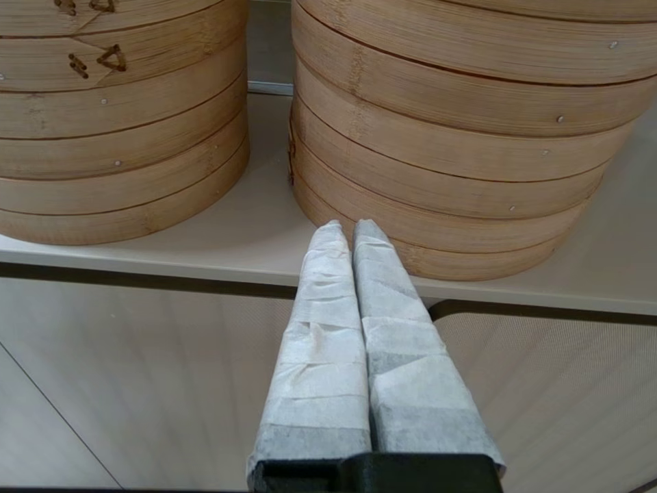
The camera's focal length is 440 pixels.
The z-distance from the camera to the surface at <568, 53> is 21.1 cm.
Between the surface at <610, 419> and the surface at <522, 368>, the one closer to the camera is the surface at <522, 368>.
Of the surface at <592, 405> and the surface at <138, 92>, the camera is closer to the surface at <138, 92>.
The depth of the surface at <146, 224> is 34.7 cm.
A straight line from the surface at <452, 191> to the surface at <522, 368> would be 21.4 cm long.
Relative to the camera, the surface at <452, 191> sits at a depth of 26.8 cm.
